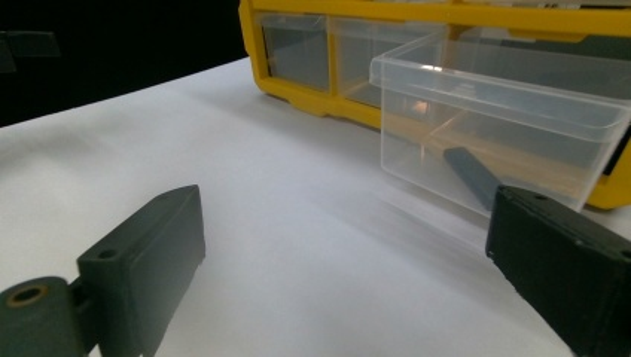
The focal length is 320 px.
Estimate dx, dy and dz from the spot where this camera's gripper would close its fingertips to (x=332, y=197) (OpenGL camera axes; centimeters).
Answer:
(0.5, -0.8, -13.5)

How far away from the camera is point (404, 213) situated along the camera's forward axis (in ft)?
0.741

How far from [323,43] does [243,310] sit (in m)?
0.264

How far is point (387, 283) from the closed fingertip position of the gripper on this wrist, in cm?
9.2

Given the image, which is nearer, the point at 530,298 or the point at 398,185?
the point at 530,298

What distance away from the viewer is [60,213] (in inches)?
10.06

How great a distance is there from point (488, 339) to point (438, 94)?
12.0 centimetres

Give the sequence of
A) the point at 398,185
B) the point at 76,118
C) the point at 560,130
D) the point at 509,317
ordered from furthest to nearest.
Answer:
the point at 76,118 → the point at 398,185 → the point at 509,317 → the point at 560,130

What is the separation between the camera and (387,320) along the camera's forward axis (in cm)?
16.3

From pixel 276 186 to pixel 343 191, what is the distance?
55 mm

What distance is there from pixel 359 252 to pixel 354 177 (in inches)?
3.14

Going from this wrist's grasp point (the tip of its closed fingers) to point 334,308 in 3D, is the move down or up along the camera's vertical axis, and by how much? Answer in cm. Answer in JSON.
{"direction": "down", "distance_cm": 6.3}

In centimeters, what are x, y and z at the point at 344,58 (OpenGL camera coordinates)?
(2.9, 11.8, -32.0)

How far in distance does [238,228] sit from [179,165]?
4.54 inches

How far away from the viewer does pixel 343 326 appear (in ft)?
0.534

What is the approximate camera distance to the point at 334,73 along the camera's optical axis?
0.336m

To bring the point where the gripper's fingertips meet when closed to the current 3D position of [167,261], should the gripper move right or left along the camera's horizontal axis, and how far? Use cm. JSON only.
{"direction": "left", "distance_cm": 4.3}

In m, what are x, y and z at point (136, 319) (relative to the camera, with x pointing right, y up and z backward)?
(-0.035, -0.027, -0.062)

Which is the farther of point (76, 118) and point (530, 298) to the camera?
point (76, 118)

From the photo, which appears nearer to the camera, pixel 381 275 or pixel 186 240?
pixel 186 240

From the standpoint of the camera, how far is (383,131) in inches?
8.36

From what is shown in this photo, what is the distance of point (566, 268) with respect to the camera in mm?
69

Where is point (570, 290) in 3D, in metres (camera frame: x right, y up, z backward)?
(0.054, -0.024, -0.068)

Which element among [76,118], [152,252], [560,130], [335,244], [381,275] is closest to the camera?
[152,252]

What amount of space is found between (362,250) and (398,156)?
2.57 inches

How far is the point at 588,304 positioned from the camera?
64 millimetres

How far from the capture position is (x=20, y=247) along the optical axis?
22.6 cm
